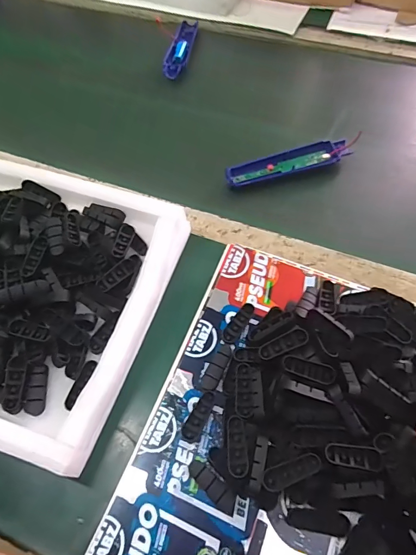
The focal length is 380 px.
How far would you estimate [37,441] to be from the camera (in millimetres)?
319

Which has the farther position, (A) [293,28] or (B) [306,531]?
(A) [293,28]

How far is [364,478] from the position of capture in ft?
0.97

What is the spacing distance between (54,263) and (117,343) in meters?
0.12

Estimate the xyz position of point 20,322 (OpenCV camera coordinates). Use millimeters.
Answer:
(-187, 45, 374)

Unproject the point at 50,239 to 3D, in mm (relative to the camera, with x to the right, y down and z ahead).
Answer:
(-170, -42, 406)

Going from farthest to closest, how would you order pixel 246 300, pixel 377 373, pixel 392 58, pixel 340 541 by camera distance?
pixel 392 58
pixel 246 300
pixel 377 373
pixel 340 541

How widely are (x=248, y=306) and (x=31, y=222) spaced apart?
26.7 cm

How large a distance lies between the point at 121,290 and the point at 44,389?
0.390ft

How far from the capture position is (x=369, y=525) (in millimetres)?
305

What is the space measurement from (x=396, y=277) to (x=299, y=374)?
184 millimetres

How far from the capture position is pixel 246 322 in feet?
1.28

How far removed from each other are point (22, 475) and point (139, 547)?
131 millimetres

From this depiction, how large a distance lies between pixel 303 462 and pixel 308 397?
0.167 ft

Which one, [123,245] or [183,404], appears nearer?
[183,404]

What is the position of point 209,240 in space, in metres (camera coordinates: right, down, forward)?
(0.002, -0.045, 0.463)

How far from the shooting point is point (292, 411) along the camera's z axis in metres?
0.32

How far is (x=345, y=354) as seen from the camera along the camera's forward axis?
0.35m

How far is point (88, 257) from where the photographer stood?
40.6 centimetres

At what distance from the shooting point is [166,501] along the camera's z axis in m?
0.32

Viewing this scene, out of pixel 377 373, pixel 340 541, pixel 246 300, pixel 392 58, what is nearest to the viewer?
pixel 340 541

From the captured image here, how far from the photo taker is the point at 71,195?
458 millimetres

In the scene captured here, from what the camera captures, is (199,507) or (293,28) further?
(293,28)
